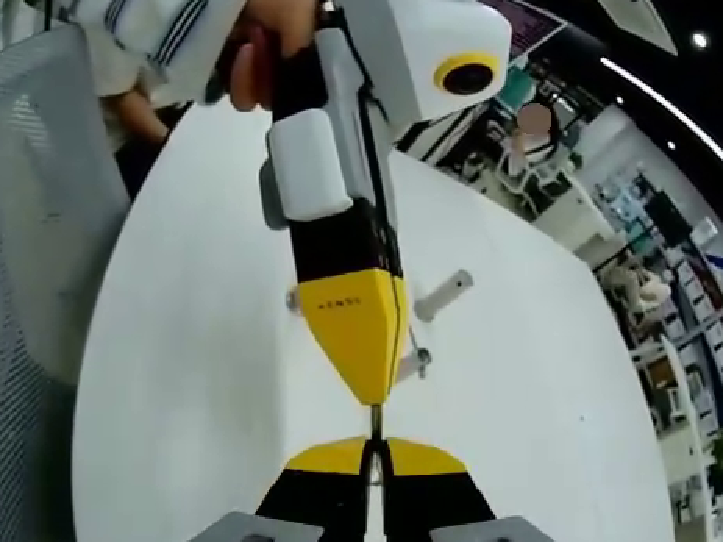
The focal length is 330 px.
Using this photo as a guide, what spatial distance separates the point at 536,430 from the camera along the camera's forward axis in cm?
31.9

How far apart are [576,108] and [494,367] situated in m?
5.818

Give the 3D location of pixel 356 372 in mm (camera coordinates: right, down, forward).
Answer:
(-1, 31, 98)

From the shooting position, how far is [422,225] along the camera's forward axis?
0.442 meters

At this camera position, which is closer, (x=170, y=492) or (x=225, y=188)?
(x=170, y=492)

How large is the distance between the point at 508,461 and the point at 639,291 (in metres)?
4.242

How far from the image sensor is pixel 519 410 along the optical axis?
32.5 centimetres

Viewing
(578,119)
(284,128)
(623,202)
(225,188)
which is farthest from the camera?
(578,119)

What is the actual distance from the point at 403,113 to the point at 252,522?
6.36 inches

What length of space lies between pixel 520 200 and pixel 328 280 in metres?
3.901

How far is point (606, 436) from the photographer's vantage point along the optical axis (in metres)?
0.407

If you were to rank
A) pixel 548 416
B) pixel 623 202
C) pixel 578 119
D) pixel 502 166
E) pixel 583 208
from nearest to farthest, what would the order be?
1. pixel 548 416
2. pixel 502 166
3. pixel 583 208
4. pixel 623 202
5. pixel 578 119

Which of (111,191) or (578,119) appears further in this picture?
(578,119)

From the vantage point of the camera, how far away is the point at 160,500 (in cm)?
12.5

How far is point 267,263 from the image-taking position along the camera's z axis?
269mm

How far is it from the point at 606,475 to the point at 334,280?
0.571m

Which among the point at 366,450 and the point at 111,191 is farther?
the point at 111,191

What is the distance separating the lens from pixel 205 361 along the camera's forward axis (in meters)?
0.193

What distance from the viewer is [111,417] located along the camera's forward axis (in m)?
0.137

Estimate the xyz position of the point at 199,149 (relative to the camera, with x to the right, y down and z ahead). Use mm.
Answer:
(-173, -132, 307)

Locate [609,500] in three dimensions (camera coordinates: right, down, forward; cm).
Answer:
(39.4, 35.5, 31.3)

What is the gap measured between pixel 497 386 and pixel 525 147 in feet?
7.091

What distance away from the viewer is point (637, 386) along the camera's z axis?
0.662 m
